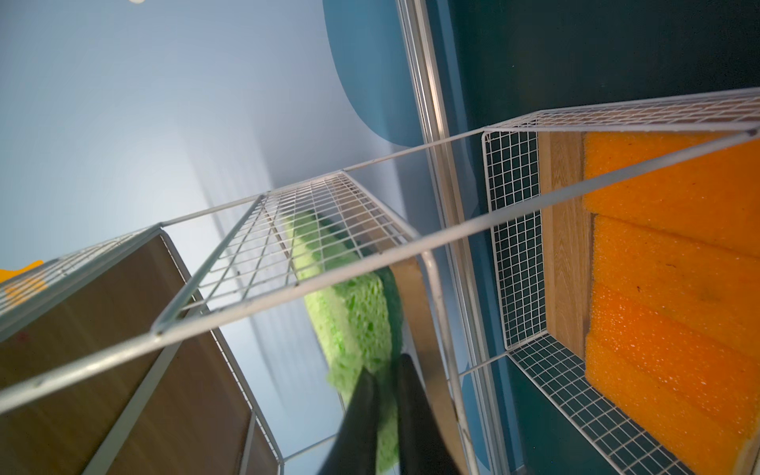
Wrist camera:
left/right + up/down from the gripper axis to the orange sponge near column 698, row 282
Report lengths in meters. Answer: 0.229 m to the right / 0.039 m down
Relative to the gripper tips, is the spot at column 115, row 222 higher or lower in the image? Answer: higher
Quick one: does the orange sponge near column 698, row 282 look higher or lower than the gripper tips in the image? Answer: higher
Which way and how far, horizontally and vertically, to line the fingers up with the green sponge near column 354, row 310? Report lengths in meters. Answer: 0.007 m to the left / 0.027 m up
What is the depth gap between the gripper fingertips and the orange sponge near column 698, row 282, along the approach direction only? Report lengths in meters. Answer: around 0.087 m
